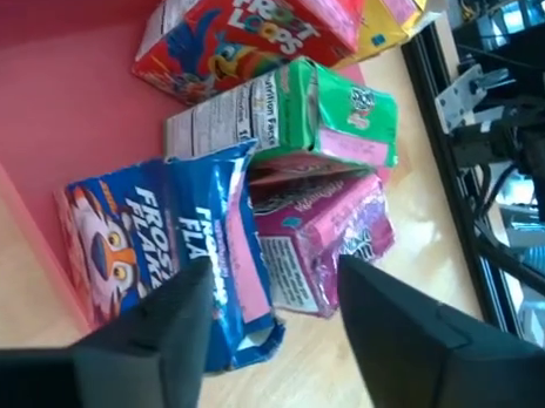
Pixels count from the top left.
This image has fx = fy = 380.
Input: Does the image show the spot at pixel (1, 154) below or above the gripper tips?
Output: above
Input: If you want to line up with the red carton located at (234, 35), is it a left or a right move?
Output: left
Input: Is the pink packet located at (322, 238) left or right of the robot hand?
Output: right
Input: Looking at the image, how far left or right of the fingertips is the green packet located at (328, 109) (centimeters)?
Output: right by 3.0
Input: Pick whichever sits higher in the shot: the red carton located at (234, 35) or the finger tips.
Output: the red carton located at (234, 35)
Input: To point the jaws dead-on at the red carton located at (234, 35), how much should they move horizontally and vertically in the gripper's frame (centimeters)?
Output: left by 1.2; up by 6.9
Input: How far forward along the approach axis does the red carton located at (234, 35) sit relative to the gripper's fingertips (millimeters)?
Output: 113
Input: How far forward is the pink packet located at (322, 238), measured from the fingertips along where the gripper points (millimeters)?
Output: 45
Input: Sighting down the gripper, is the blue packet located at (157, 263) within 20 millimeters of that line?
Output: no
